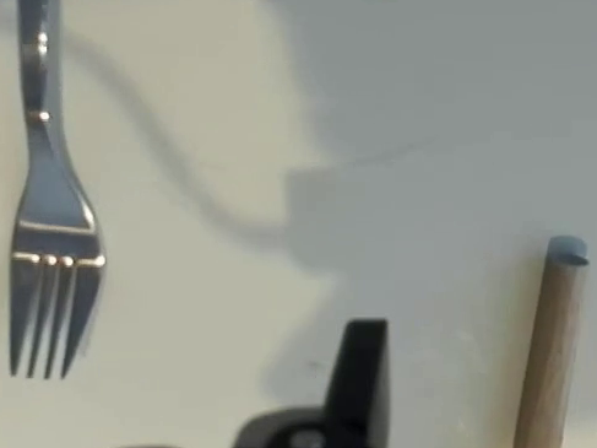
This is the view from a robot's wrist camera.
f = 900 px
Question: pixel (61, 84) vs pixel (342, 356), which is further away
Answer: Pixel (61, 84) is the more distant one.

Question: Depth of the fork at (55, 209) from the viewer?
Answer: The fork at (55, 209) sits about 289 mm away.

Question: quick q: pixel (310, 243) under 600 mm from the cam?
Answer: yes

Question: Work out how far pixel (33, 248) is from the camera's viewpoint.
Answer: 293 mm.

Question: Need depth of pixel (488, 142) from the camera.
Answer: Estimated at 264 mm.

